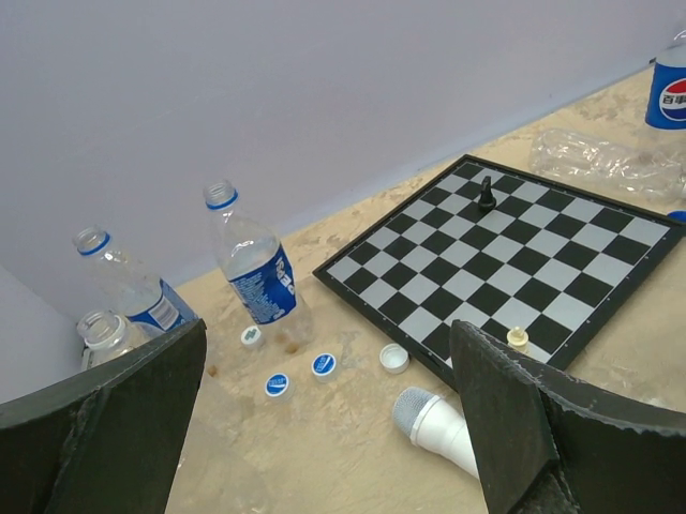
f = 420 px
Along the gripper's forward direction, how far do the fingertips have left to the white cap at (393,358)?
0.141 m or so.
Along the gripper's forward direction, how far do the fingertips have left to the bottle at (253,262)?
0.200 m or so.
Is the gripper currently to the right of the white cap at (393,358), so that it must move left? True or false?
False.
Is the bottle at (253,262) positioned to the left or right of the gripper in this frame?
Should be left.
